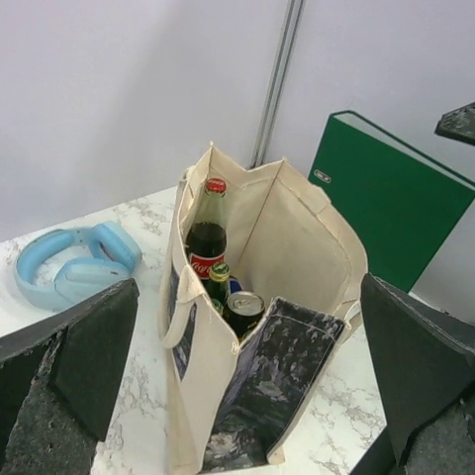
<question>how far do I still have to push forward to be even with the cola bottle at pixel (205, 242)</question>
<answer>0.279 meters</answer>
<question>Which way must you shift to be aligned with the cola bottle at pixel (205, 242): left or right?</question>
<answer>Left</answer>
